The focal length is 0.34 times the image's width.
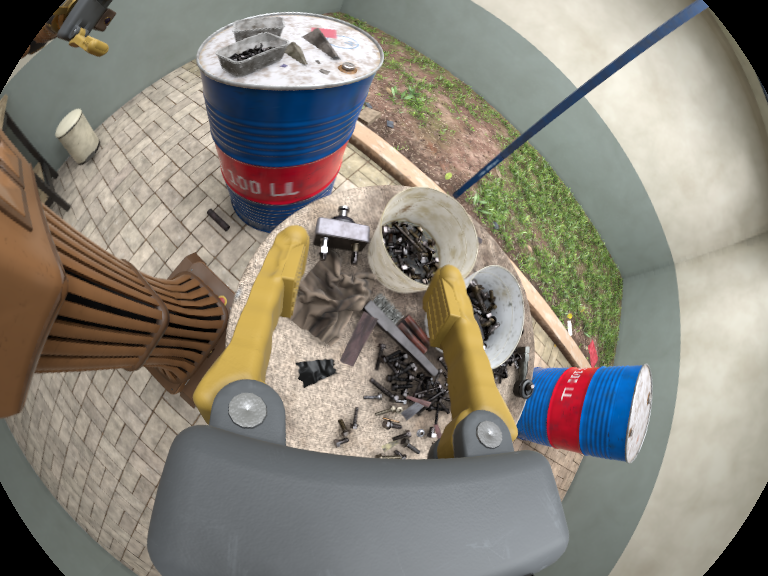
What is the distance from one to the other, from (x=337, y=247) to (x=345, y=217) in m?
0.05

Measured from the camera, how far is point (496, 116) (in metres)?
2.21

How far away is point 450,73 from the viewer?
217.6 centimetres

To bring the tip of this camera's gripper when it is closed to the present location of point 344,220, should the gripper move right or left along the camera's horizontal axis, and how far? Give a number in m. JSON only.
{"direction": "left", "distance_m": 0.049}

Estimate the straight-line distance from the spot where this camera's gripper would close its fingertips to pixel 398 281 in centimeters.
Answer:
20.5

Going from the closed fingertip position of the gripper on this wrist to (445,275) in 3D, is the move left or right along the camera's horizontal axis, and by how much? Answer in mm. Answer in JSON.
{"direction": "right", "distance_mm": 38}

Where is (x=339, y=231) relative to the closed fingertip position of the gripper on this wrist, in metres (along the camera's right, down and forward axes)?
(-0.055, -0.069, 0.215)

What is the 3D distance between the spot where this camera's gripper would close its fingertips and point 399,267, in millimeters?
264

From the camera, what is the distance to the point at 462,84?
85.24 inches

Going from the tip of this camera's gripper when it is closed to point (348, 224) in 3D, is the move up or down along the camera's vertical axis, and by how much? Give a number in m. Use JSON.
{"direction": "up", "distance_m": 0.081}

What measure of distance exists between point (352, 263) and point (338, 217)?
7.0 centimetres

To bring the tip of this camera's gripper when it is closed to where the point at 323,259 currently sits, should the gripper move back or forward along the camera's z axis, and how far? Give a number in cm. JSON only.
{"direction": "forward", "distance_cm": 21.3}

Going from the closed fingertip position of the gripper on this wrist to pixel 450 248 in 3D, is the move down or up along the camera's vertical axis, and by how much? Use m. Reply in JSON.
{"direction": "up", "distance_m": 0.054}

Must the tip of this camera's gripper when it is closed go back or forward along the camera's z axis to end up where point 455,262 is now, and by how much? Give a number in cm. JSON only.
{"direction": "forward", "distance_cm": 25.0}

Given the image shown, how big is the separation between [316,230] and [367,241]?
74 mm

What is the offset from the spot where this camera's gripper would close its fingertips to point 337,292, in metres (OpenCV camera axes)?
(-0.058, 0.016, 0.227)

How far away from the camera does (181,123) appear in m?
1.11

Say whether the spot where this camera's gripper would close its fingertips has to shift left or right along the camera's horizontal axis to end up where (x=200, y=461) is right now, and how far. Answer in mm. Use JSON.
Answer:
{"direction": "left", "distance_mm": 22}

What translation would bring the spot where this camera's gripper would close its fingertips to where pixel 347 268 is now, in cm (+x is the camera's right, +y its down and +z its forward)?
(-4.8, -2.0, 25.7)

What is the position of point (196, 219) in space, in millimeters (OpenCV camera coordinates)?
(-991, -362, 1087)
